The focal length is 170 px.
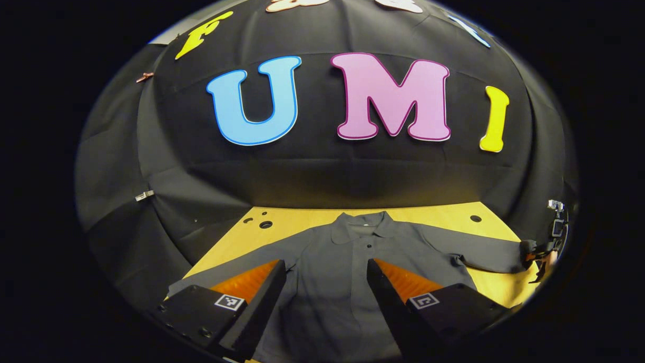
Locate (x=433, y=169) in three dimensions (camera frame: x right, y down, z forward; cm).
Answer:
(37.7, -5.0, 48.3)

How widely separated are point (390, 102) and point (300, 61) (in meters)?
0.287

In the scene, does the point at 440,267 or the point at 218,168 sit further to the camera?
the point at 218,168

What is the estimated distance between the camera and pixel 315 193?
61.5 centimetres

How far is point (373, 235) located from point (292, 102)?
0.518 metres

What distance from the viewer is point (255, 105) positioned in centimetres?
44.4

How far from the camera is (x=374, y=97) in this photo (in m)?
0.391

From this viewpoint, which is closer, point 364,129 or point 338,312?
point 338,312

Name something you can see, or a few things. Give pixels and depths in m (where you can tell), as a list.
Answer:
- yellow wooden tabletop (494, 217)
- dark grey shirt (331, 277): 0.348 m

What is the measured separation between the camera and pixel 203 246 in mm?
643

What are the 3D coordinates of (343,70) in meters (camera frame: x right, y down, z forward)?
(0.054, -0.343, 0.364)

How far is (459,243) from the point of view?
35.7cm

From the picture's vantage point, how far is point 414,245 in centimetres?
40.9

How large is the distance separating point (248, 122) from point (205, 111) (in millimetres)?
215

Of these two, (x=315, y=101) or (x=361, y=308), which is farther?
(x=315, y=101)

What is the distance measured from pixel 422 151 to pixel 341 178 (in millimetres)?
285

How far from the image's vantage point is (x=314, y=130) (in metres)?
0.476

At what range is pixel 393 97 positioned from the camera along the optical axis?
1.251ft
